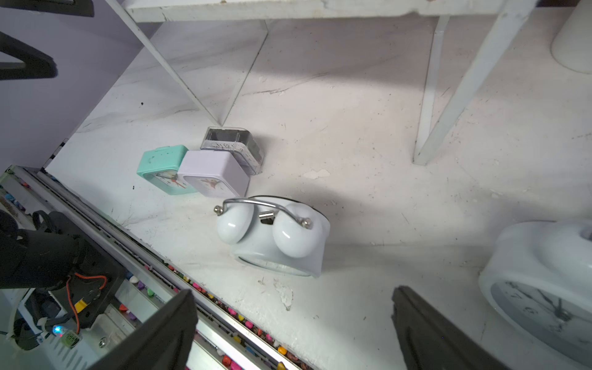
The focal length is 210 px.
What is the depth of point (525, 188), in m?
0.204
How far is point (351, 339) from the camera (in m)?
0.193
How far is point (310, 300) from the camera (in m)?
0.213
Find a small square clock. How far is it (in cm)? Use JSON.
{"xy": [161, 161], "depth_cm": 24.9}
